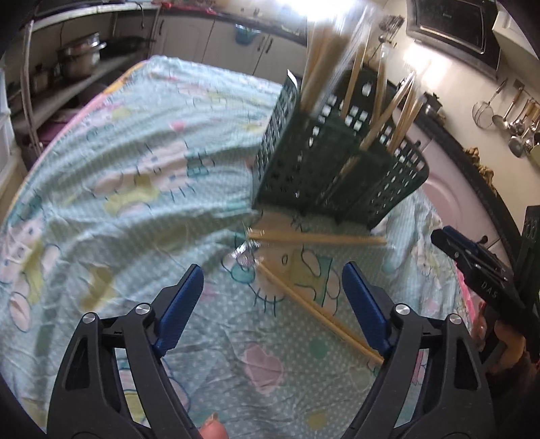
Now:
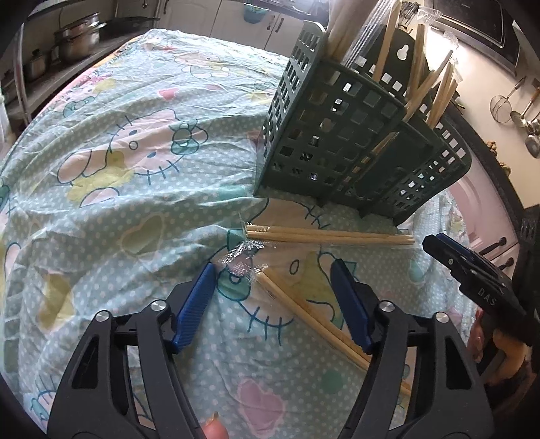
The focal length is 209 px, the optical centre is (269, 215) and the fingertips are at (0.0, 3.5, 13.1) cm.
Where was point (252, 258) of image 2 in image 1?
[253, 254]
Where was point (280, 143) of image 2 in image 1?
[270, 170]
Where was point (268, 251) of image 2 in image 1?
[264, 248]
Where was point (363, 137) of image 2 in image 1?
[331, 163]
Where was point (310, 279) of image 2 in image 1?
[296, 268]
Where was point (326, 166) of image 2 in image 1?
[305, 186]
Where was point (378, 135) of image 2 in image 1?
[342, 161]
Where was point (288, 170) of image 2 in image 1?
[276, 189]
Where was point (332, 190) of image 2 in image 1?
[312, 203]
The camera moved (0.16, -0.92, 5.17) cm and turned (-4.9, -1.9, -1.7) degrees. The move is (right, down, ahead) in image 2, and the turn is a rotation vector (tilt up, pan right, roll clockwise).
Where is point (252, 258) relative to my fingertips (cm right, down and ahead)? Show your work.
In image 1: (253, 254)
Lens distortion: small
With the camera's turn undone = (253, 254) rotated by (4.9, 1.9, 1.7) degrees = (259, 235)
Shift in y = 235 − 258 = -23 px
Pixels from centre = 235 − 215 = 20 px
Depth = (focal length × move down − pixels from centre × move ahead) ÷ shift = (209 × (-0.92) − 20 × 5.17) ÷ (-23) = (-192.28 − 103.4) ÷ (-23) = -295.68 ÷ (-23) = 12.9 cm
Right of the camera = (x − centre x) × depth ÷ focal length = (252 − 269) × 12.9 ÷ 209 = -1.0 cm
Down from the camera = (y − centre y) × depth ÷ focal length = (258 − 215) × 12.9 ÷ 209 = 2.7 cm
From the fingertips = (right, down, depth) − fingertips = (-1.0, 2.7, 12.9) − (0.0, 3.5, 13.1) = (-1.0, -0.8, -0.2) cm
Between the fingers? yes
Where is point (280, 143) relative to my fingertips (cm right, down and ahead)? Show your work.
In image 1: (270, 170)
Lens distortion: small
With the camera's turn undone = (270, 170) rotated by (4.9, 1.9, 1.7) degrees = (279, 151)
Shift in y = 151 − 143 = 8 px, too small to triangulate
Depth ≈ 12.3 cm
Right of the camera ≈ 0.7 cm
Down from the camera ≈ -4.4 cm
From the fingertips = (right, down, depth) − fingertips = (0.7, -4.4, 12.3) − (0.0, 3.5, 13.1) = (0.7, -7.9, -0.8) cm
Between the fingers? no
